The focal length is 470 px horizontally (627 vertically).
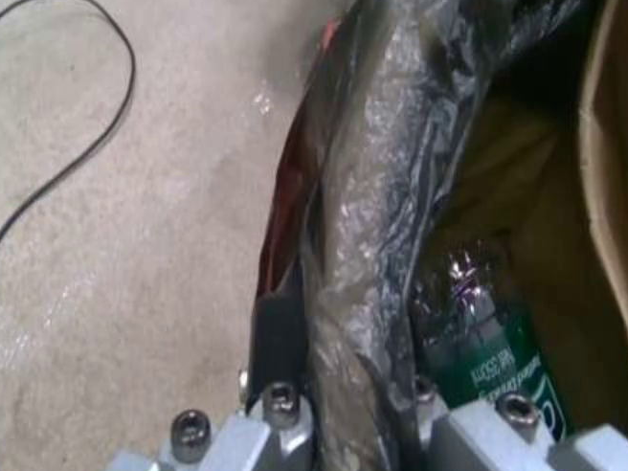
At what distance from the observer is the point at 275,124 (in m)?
0.724

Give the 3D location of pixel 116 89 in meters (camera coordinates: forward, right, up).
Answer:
(0.754, -0.326, 0.180)

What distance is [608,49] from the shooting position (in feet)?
0.539

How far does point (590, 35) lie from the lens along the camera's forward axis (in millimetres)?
168

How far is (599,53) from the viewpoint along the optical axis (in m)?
0.162

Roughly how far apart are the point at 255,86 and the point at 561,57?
641 mm

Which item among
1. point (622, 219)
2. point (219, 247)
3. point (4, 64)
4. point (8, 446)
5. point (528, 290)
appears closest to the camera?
point (622, 219)

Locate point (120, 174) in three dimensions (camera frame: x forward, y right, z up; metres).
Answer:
(0.655, -0.279, 0.066)

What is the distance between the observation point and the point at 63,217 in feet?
2.004

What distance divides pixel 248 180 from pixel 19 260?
0.310m

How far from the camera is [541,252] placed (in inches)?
7.84

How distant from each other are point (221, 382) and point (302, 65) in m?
0.457

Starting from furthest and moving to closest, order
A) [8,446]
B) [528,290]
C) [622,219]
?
[8,446], [528,290], [622,219]

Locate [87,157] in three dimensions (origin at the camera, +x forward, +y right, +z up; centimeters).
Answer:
(67.0, -33.5, 8.7)

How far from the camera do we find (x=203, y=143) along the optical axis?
0.696m

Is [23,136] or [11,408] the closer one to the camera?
[11,408]

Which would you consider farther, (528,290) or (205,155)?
(205,155)

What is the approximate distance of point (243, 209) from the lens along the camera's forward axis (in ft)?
2.080

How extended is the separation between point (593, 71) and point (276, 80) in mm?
655

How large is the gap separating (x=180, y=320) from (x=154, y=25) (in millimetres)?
500

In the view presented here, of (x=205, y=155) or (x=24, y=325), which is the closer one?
(x=24, y=325)

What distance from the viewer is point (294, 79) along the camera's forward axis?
785 mm

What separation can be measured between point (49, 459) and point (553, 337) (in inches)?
18.56
